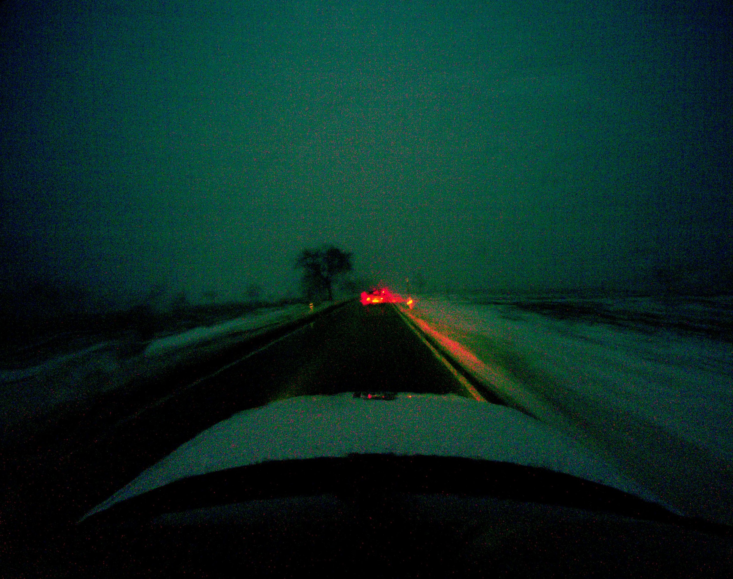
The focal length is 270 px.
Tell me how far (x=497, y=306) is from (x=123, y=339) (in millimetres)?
21441

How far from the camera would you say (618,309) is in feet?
53.9

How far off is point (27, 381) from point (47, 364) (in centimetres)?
262

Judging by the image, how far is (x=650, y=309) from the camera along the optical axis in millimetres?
15757

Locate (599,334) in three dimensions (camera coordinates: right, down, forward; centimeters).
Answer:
(749, 149, 900)

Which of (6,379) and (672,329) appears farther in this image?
(672,329)

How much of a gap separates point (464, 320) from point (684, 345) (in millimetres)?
7070

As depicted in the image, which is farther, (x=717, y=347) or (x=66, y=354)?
(x=66, y=354)

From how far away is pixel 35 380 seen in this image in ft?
18.7

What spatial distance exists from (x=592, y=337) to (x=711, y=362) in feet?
8.94

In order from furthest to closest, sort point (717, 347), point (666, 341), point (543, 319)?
1. point (543, 319)
2. point (666, 341)
3. point (717, 347)

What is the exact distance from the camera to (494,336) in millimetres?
8652

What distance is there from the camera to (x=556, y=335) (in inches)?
349

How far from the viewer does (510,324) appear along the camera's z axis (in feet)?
37.4

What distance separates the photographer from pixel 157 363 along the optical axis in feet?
18.6

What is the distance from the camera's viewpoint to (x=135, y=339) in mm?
11655

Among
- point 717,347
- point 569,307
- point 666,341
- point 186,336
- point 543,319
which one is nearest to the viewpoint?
point 717,347

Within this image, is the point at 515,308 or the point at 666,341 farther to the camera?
the point at 515,308

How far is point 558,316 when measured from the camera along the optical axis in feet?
44.0

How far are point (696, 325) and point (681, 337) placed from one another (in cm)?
340

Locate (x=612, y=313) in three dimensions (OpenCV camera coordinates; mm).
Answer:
(12554, 1295, 14264)

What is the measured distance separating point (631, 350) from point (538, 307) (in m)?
12.0

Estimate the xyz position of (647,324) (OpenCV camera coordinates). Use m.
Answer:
(10.45, 1.36, 10.38)
